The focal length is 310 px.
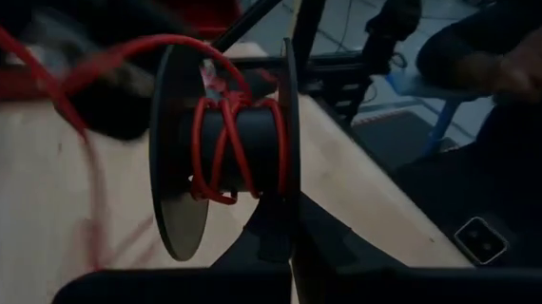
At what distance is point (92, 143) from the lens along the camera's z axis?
1.298ft

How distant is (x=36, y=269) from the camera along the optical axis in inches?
10.51

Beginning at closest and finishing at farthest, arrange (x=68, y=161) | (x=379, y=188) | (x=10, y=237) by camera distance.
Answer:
(x=10, y=237) → (x=68, y=161) → (x=379, y=188)

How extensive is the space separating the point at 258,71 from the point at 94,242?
369 mm

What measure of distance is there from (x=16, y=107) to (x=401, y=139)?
2.037 metres

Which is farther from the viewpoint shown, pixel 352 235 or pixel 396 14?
pixel 396 14

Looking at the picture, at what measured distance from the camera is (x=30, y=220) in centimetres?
29.9

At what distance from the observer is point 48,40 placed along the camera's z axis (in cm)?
10.2

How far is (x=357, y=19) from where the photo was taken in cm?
386.1

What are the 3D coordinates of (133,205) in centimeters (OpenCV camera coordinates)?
(-15.3, 6.0, 33.8)

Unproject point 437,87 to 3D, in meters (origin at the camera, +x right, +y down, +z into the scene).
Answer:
(0.400, -0.154, 0.745)

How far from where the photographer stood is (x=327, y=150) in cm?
48.5

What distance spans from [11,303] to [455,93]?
2.720 feet

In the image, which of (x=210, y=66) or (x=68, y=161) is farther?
(x=210, y=66)

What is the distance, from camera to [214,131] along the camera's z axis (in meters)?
0.111

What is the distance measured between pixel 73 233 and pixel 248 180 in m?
0.278

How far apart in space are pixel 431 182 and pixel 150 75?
46.7 cm

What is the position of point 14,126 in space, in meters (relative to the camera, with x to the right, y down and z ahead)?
(-0.337, -0.033, 0.390)

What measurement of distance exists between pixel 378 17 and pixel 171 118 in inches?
28.38

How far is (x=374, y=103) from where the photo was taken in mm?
2382

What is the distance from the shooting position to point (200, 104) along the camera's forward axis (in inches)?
4.44

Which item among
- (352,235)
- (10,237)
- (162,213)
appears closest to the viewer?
(352,235)

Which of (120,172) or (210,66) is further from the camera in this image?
(210,66)
